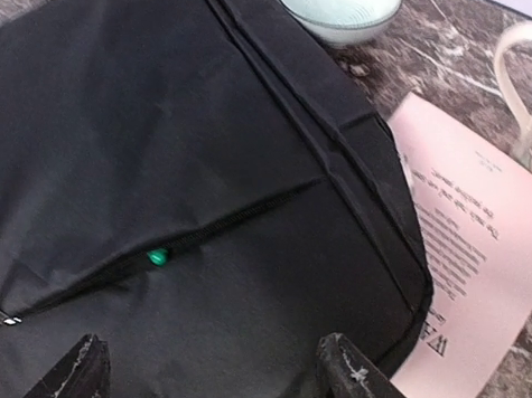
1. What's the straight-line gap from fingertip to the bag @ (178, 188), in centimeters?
Approximately 13.0 centimeters.
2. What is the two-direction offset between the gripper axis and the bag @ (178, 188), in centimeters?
Left by 2.0 centimeters, then down by 2.1 centimeters.
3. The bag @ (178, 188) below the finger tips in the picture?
No.
